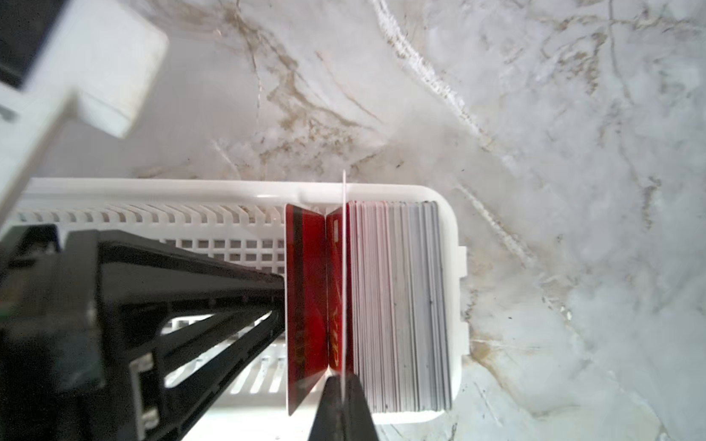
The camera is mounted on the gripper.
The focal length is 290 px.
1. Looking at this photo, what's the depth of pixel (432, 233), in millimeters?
Approximately 128 millimetres
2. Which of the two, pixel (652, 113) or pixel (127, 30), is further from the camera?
Pixel (652, 113)
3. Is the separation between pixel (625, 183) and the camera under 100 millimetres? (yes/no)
No
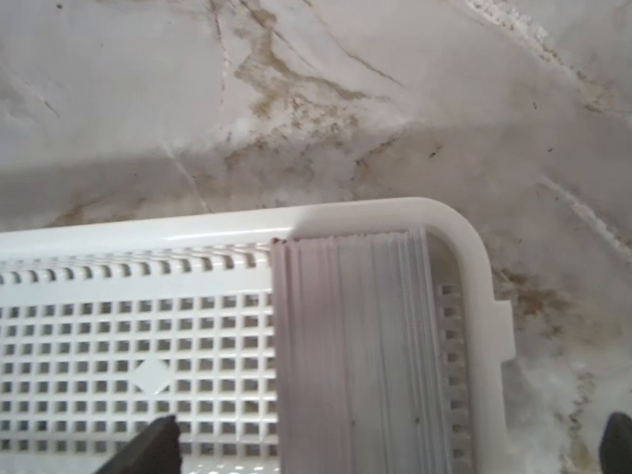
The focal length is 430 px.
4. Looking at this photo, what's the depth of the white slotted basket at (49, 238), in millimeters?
Approximately 168 millimetres
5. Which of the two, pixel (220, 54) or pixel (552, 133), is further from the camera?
Pixel (220, 54)
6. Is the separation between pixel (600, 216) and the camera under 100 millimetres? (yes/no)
No
